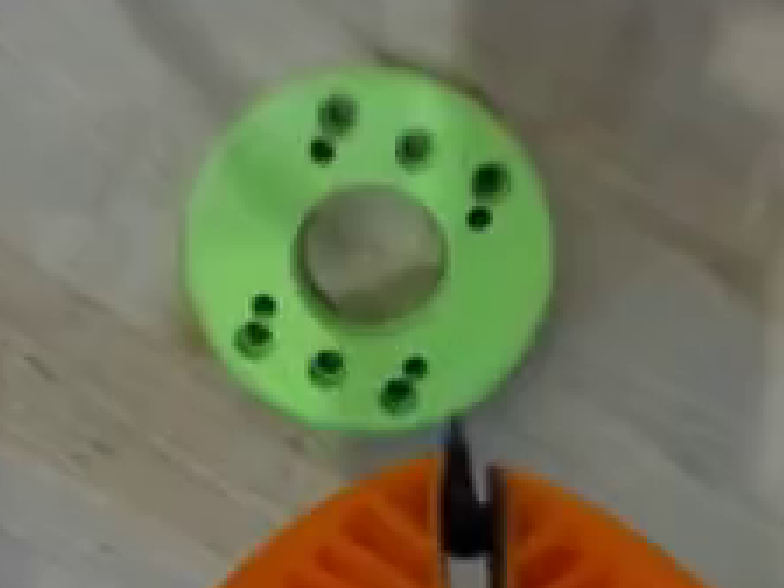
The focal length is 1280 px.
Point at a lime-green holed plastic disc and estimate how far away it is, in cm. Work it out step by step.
Location: (362, 127)
Edges: (187, 250), (551, 250)
Span in the image = 551 - 187 = 364 px
Physical span ≈ 8.7 cm
Distance from the camera = focal length * physical span / span in the image = 1280 * 8.7 / 364 = 30.6 cm
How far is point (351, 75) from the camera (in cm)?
29.4
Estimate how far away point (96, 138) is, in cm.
31.3
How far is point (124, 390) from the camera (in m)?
0.337
